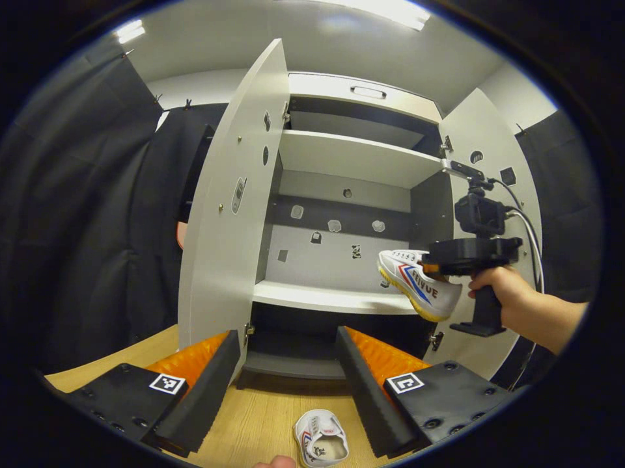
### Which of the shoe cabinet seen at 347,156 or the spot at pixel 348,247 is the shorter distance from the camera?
shoe cabinet seen at 347,156

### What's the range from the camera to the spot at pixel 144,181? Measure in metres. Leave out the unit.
0.725

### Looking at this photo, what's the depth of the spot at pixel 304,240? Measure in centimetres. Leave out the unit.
70.3

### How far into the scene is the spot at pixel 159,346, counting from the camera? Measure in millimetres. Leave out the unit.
462

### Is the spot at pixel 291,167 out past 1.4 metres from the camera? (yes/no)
No

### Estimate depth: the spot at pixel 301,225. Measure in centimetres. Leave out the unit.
71.0

